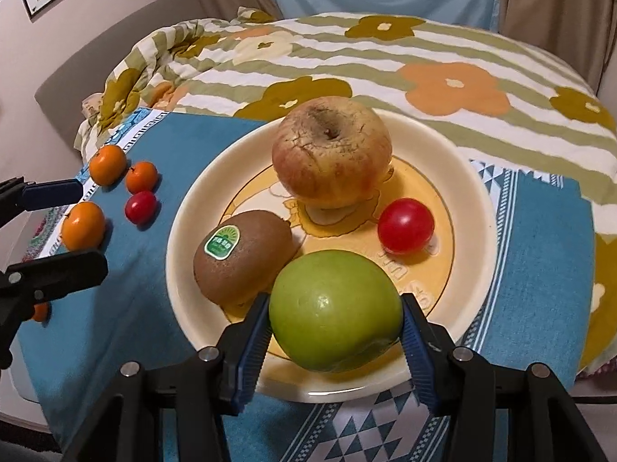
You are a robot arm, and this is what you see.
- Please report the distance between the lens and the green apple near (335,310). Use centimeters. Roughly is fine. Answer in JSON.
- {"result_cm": 9}
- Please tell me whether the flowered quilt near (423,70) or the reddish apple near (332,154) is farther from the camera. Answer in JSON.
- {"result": "flowered quilt"}
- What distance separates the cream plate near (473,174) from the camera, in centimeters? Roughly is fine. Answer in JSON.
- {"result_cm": 15}
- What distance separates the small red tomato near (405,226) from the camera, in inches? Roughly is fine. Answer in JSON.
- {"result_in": 6}
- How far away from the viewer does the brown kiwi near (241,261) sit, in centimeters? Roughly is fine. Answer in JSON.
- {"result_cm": 13}
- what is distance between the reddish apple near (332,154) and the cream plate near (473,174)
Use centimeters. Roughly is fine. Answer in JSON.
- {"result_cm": 9}
